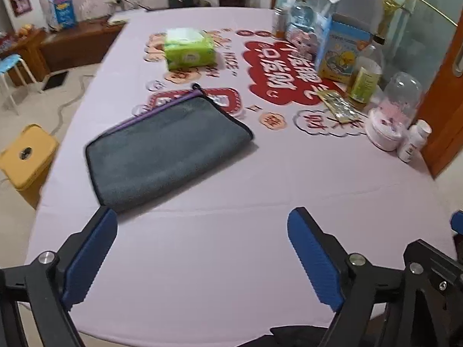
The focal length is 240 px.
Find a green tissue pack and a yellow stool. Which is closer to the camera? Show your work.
Green tissue pack: pixel (187, 48), depth ≈ 57.5 cm
Yellow stool: pixel (27, 155), depth ≈ 84.2 cm
Comparison: 57.5 < 84.2
Closer to the camera: green tissue pack
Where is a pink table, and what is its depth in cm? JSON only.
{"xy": [220, 254], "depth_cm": 32.0}
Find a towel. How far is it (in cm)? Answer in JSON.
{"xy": [169, 148], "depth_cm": 43.3}
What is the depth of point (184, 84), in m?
0.573
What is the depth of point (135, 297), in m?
0.279
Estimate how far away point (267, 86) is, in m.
0.561
